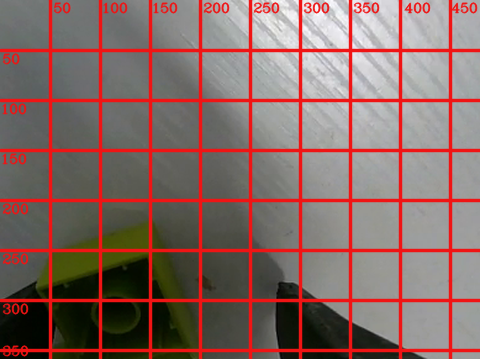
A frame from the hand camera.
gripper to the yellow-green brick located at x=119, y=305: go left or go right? left
